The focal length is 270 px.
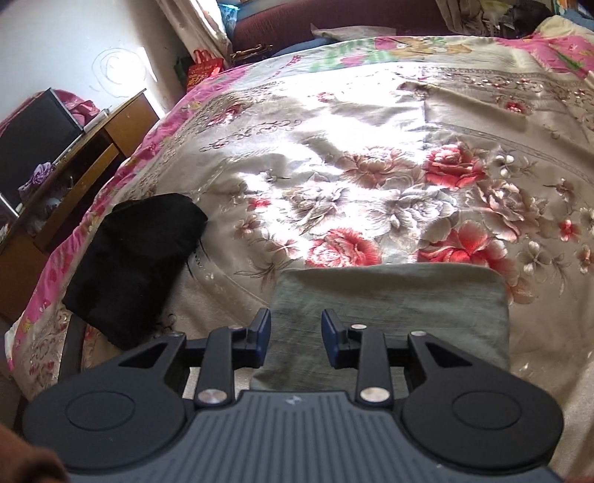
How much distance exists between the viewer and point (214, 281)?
31.8 centimetres

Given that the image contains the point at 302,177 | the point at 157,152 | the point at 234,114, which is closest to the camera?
the point at 302,177

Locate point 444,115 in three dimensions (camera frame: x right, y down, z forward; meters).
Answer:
(0.265, -0.231, 0.387)

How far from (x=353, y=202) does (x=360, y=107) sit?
0.269m

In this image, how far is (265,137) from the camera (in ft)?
1.664

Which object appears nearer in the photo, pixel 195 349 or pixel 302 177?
pixel 195 349

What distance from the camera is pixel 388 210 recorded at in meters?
0.307

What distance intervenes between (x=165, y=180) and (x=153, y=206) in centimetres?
15.6

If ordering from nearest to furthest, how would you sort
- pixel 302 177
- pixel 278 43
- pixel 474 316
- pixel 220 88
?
1. pixel 474 316
2. pixel 302 177
3. pixel 220 88
4. pixel 278 43

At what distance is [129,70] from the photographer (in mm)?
1544

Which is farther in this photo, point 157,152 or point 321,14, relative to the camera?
point 321,14

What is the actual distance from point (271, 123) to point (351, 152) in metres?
0.230

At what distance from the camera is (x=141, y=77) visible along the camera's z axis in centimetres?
166.4

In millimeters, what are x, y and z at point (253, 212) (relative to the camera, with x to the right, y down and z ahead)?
(-52, -49, 368)

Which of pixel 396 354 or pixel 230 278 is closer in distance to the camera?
pixel 396 354

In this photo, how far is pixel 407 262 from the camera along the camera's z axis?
0.255 metres

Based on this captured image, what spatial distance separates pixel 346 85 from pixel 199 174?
1.337 feet

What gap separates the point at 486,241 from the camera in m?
0.238

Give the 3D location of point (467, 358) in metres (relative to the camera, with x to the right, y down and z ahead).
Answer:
(0.052, 0.032, 0.065)

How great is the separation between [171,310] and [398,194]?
1.044 feet

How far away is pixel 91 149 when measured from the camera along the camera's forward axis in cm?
108.6

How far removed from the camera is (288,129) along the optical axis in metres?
0.504

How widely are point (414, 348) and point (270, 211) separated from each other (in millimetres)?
302
